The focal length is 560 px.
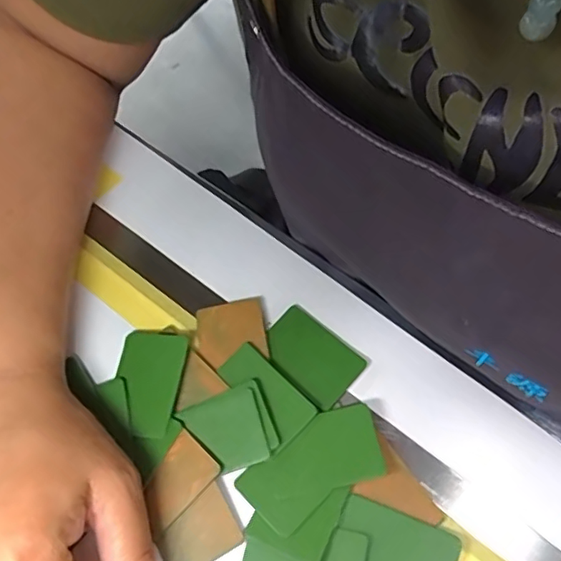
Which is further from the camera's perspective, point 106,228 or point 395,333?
point 106,228

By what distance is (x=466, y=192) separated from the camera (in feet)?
0.65

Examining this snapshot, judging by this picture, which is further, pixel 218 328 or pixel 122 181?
pixel 122 181

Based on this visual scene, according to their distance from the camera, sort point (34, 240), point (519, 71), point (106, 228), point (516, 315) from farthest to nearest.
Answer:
1. point (106, 228)
2. point (34, 240)
3. point (516, 315)
4. point (519, 71)

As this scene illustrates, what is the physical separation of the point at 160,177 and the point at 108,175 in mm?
32

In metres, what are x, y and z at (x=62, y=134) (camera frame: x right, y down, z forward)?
(-0.118, -0.079, 0.303)

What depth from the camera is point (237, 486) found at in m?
0.26

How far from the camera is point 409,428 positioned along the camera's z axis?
0.906 ft

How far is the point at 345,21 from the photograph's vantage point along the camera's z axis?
0.736ft

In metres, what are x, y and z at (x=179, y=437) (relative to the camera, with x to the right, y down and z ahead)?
(-0.047, 0.074, 0.264)

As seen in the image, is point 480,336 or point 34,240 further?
point 34,240

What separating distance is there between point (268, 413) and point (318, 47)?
16.8cm

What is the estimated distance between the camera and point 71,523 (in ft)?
0.69

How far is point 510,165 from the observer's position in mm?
199

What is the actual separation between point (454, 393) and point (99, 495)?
172 mm

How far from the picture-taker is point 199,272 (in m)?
0.32

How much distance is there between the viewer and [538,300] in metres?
0.21

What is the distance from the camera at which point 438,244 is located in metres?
0.23

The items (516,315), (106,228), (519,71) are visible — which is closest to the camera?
(519,71)

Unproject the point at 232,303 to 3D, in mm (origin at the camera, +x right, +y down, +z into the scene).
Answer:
(-26, 13, 305)

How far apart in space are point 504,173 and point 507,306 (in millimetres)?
55

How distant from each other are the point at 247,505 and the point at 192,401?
2.19 inches
